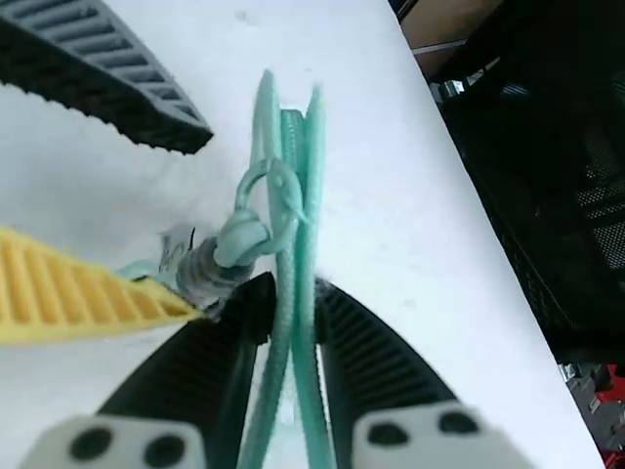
whats closer to the camera the surface at 306,191 or the surface at 520,103
Return JSON. Answer: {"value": "surface at 306,191"}
how far away is the surface at 273,280 from the camera in this shot
Use cm. Return JSON. Answer: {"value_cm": 13.4}
The surface at 333,304 is how far from the camera (cm)? Return JSON. Answer: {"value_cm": 12.6}
